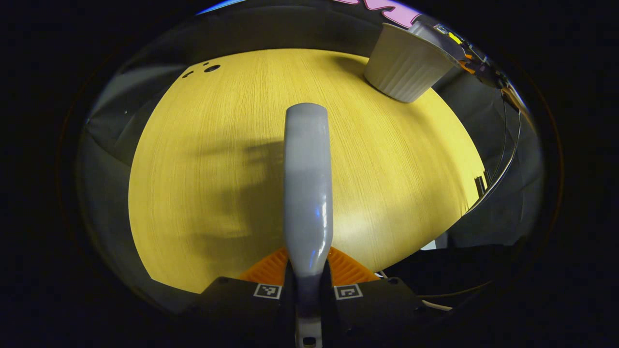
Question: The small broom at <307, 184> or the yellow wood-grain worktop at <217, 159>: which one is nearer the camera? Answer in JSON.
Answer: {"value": "small broom"}

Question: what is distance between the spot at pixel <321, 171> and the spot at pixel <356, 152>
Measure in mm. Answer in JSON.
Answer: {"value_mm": 126}

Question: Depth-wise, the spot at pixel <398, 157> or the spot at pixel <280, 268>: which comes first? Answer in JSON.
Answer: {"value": "spot at pixel <280, 268>"}

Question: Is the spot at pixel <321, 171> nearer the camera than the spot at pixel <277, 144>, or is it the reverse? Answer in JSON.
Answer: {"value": "spot at pixel <321, 171>"}

